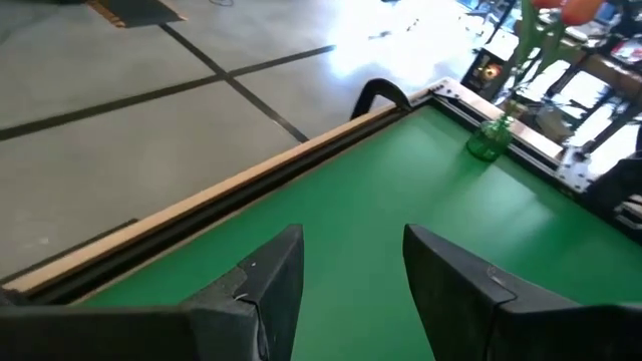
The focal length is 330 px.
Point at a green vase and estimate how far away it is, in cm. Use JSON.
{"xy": [489, 140], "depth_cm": 58.4}
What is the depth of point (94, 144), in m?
1.449
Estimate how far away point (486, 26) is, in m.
3.960
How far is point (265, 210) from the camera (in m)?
0.392
